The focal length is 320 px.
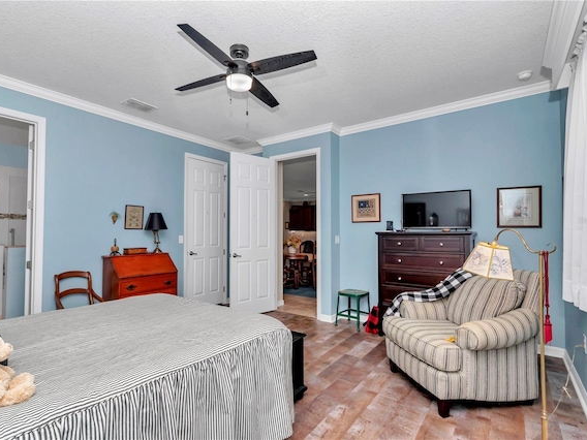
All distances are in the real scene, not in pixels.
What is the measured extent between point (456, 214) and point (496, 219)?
382 millimetres

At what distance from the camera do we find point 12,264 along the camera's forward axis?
379cm

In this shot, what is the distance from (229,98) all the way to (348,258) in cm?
257

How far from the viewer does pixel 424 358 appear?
2247 millimetres

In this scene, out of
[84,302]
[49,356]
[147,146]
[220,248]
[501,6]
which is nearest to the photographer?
[49,356]

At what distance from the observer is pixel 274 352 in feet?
5.77

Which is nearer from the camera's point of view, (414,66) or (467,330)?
(467,330)

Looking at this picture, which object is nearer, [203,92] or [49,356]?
[49,356]

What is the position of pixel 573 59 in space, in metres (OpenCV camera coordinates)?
(1.92, -1.10, 2.25)

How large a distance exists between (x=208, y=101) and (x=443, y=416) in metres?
3.51

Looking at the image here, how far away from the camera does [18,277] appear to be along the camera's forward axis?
380 cm

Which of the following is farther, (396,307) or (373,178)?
(373,178)

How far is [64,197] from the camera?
10.8 feet

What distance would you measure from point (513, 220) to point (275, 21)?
9.80 feet

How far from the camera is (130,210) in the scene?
3887mm

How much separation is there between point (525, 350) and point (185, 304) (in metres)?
2.39

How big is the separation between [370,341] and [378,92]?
2.65 m

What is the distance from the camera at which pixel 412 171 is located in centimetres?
398

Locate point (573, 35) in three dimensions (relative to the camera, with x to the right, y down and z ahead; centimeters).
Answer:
(172, -114, 202)

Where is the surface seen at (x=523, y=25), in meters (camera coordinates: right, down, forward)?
(1.58, -1.35, 2.25)

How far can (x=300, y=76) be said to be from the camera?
9.63ft

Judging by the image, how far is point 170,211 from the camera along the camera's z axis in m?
4.36

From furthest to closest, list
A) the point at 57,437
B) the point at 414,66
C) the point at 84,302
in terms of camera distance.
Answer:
the point at 84,302 > the point at 414,66 > the point at 57,437
